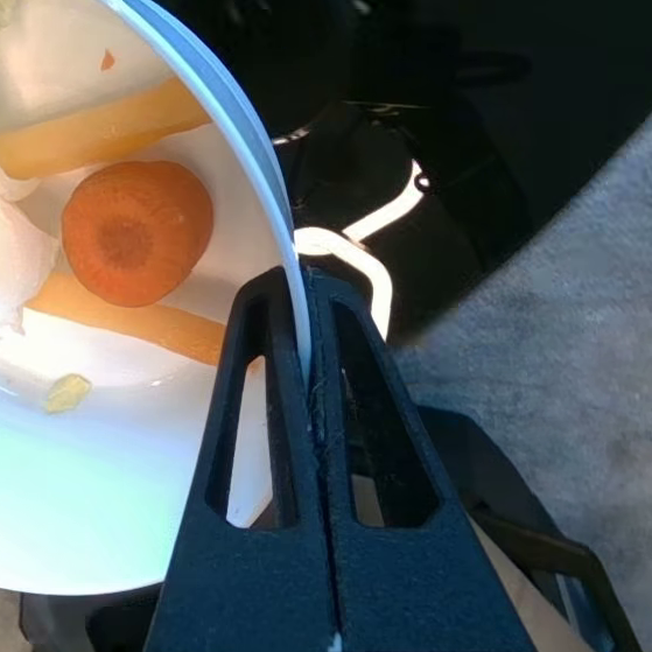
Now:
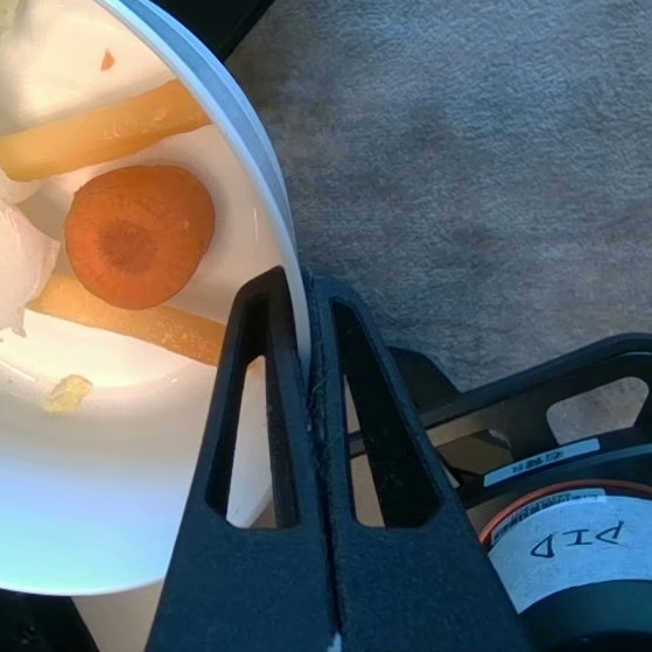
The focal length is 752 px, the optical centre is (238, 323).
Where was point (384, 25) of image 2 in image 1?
hidden
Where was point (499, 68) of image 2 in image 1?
hidden
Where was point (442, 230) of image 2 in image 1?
[487, 293]
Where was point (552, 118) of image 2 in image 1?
[607, 192]
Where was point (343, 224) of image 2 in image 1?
hidden
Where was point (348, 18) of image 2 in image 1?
hidden
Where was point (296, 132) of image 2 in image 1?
hidden
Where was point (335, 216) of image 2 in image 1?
hidden
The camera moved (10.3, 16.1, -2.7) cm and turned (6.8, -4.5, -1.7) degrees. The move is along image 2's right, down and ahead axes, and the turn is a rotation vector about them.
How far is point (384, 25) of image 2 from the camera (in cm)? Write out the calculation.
Match in image 1: hidden, so can't triangulate
Depth: about 70.5 cm
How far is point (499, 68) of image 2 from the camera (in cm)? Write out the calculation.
Match in image 1: hidden, so can't triangulate
Depth: about 69.1 cm
